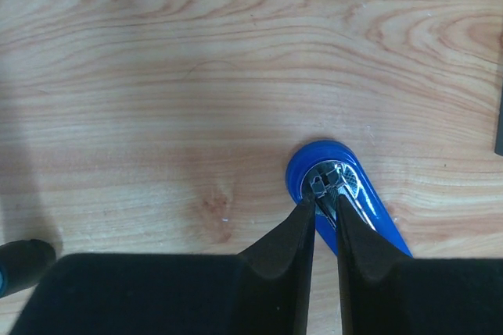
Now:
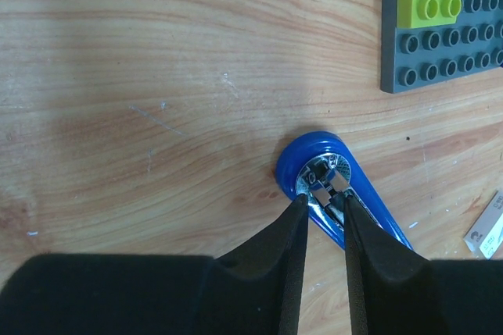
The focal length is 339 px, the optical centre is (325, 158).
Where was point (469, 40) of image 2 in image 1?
out of view
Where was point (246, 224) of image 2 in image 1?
hidden
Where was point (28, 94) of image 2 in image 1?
[247, 127]
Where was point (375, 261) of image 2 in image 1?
on the gripper
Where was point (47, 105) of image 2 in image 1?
[254, 135]
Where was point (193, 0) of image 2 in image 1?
[356, 73]
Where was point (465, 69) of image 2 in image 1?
out of view
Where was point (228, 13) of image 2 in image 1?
[378, 83]
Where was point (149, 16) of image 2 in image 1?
[326, 82]
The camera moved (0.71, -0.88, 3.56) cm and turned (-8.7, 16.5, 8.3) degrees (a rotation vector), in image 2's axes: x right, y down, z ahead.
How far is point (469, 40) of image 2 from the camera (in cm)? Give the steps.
Same point in image 1: out of view, so can't triangulate
Depth by eye ≈ 19.1 cm
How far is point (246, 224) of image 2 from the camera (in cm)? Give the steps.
Same point in image 1: hidden, so can't triangulate
Depth by eye ≈ 15.8 cm
